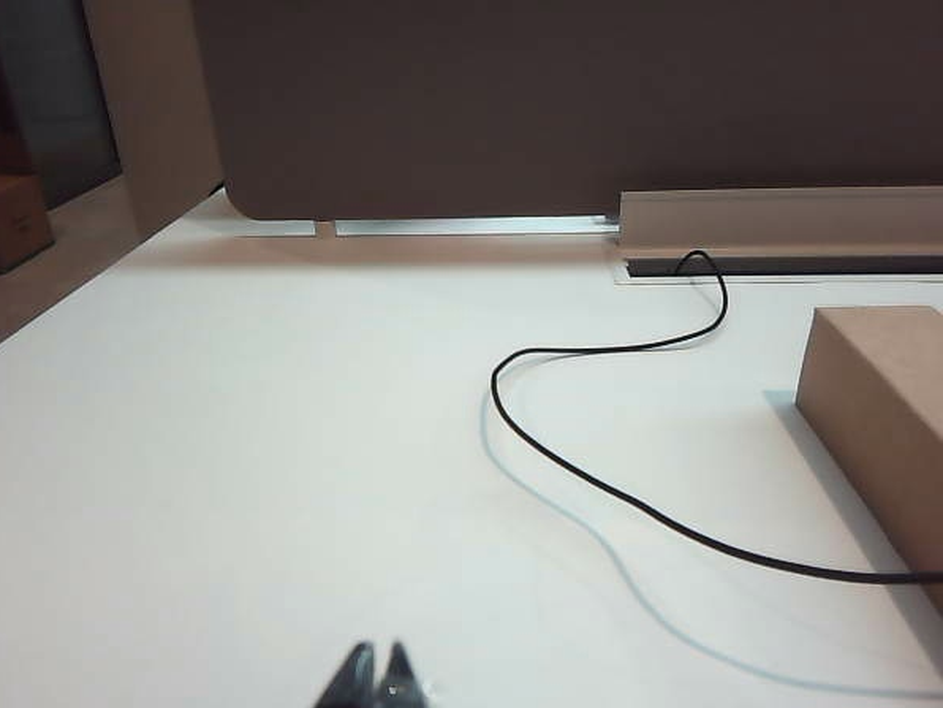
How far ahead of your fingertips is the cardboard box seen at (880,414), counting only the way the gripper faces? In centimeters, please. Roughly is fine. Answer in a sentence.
Depth-wise, along the approach, the cardboard box seen at (880,414) lies in front of the fingers by 24 cm.

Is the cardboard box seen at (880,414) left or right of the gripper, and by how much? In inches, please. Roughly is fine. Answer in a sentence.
Lining my fingers up with the cardboard box seen at (880,414) takes a sideways move of 9 in right.

